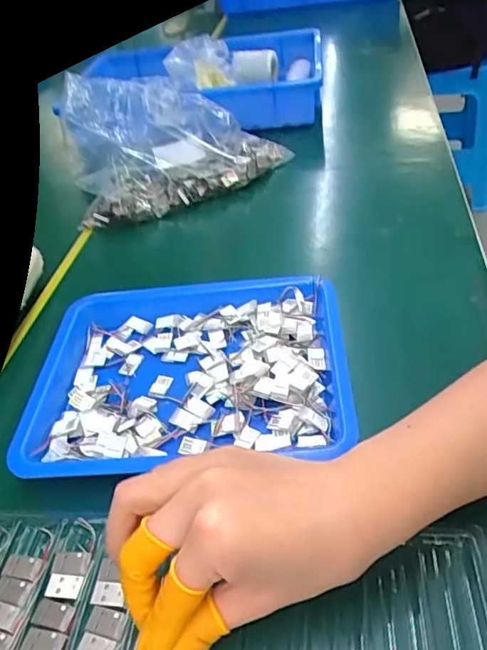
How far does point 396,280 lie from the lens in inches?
17.84

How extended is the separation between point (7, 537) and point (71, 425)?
3.03 inches

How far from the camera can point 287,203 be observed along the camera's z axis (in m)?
0.586

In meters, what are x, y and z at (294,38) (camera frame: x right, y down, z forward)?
(0.081, -0.454, 0.830)

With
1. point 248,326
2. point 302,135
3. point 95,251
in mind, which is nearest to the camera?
point 248,326

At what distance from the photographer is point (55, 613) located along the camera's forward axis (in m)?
0.268

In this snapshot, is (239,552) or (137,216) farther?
(137,216)

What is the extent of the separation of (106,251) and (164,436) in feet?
1.000

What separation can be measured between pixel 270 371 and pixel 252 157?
325mm

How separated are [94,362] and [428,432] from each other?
258 millimetres

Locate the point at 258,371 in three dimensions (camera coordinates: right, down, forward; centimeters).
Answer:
(1.0, 3.3, 36.5)

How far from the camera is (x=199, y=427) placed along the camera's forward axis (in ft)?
1.133

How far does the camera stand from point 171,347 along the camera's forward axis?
0.403 meters

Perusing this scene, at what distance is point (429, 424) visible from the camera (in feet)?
0.847

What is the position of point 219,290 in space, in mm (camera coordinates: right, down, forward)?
(-19, -28, 423)

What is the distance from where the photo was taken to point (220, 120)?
61.2 centimetres

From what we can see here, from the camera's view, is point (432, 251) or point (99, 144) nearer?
point (432, 251)

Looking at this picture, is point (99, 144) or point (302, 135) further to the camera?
point (302, 135)

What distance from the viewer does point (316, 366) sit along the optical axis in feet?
1.186

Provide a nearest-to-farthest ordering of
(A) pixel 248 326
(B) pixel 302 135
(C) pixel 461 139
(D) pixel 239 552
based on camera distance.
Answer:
1. (D) pixel 239 552
2. (A) pixel 248 326
3. (B) pixel 302 135
4. (C) pixel 461 139

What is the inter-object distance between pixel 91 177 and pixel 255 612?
0.511m

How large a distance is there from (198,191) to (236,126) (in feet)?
0.356

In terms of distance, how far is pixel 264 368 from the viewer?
0.366 meters
